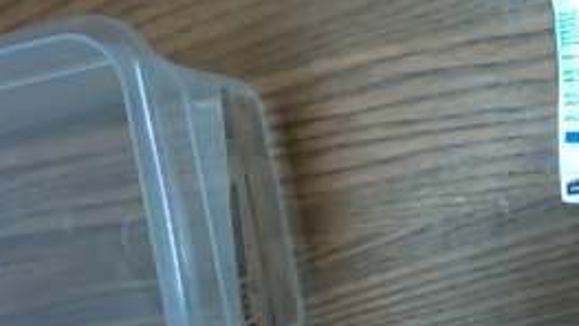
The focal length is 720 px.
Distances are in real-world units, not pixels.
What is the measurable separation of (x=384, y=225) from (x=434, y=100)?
0.054 m

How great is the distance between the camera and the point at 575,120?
215 mm

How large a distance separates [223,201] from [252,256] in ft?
0.089

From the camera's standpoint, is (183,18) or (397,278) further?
(183,18)

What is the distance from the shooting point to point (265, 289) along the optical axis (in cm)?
26.2

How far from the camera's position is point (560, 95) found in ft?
0.713

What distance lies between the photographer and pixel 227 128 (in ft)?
0.839

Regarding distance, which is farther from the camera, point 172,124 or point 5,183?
point 5,183

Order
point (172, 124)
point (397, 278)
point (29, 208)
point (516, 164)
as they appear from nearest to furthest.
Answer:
point (172, 124), point (516, 164), point (397, 278), point (29, 208)

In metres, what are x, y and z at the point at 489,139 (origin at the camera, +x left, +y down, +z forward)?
(-0.077, -0.009, 0.267)

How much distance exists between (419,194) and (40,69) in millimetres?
139

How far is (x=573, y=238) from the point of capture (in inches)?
10.07

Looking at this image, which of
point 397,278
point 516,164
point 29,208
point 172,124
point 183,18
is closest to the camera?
point 172,124

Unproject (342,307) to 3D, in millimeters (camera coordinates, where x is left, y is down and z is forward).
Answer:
(-23, 59, 295)

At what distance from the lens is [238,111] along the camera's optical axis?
0.270 m

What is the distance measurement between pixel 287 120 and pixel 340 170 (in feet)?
0.102

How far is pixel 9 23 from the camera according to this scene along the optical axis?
35.4 centimetres

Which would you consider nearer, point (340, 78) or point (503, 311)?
point (503, 311)

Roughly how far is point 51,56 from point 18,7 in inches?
5.48

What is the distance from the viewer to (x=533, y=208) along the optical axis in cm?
26.1

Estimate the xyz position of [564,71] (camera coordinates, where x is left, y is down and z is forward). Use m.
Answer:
(-0.088, -0.029, 0.217)

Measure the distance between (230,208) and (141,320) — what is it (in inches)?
4.41

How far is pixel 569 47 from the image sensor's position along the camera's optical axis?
0.216 m
